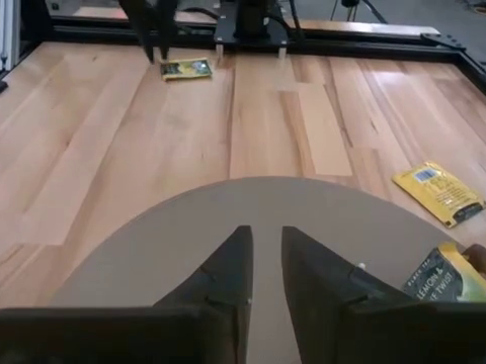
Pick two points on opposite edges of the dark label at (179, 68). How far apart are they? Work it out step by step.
True span ≈ 7.5 cm
Endpoints: (161, 70), (210, 67)
Span in pixels = sqrt((210 - 161)^2 + (70 - 67)^2) = 49 px
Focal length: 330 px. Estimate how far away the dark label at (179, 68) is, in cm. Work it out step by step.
Distance = focal length * true span / span in pixels = 330 * 7.5 / 49 = 50.5 cm
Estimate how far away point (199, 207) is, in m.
0.314
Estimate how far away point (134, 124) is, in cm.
40.5
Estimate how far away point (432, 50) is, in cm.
57.9
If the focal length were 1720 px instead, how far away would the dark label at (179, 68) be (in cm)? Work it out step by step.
Distance = focal length * true span / span in pixels = 1720 * 7.5 / 49 = 263.3 cm
